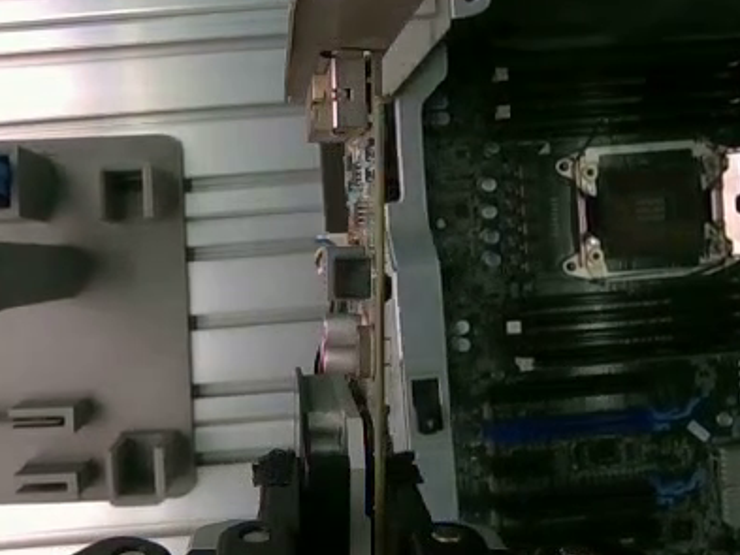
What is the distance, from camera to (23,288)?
31.6cm

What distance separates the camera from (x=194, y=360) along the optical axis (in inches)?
16.75

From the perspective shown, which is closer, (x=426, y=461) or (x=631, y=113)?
(x=426, y=461)

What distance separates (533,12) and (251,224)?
7.61 inches

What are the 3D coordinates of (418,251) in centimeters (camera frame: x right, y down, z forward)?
(1.7, -1.0, 26.9)

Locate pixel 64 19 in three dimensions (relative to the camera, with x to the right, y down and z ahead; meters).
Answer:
(-0.176, -0.149, 0.411)

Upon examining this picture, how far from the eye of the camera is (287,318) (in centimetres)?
42.8

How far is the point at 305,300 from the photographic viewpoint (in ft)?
1.40

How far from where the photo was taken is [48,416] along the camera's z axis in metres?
0.39

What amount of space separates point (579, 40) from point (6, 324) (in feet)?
1.17

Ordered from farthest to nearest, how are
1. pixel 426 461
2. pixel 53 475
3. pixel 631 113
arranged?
pixel 631 113, pixel 53 475, pixel 426 461

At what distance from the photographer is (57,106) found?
0.41 meters

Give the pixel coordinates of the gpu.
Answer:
(358, 190)

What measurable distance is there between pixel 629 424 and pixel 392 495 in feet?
1.07

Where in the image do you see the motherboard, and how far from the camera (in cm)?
[654, 360], 42.7 cm

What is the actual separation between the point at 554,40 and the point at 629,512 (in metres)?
0.27

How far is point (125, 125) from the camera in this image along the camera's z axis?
416mm

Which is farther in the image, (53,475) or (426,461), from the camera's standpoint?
(53,475)

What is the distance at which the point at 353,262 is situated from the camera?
0.15 metres
